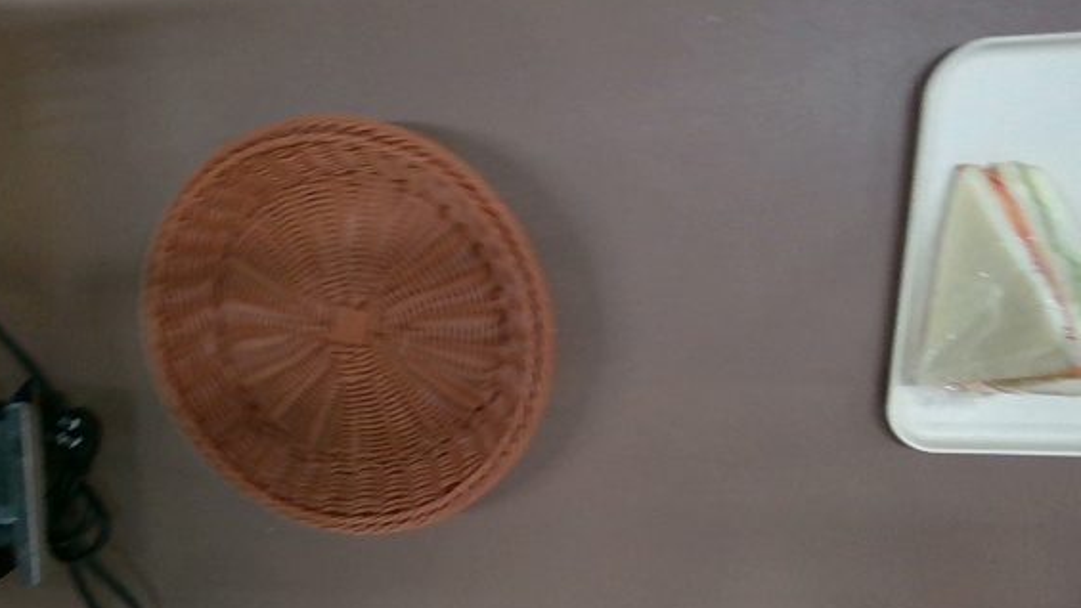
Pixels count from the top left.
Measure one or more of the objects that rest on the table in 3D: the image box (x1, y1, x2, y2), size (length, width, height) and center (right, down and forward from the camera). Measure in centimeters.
brown wicker basket: [145, 117, 553, 532], [28.1, 28.1, 5.8], [-13.4, 1.9, 51.9] cm

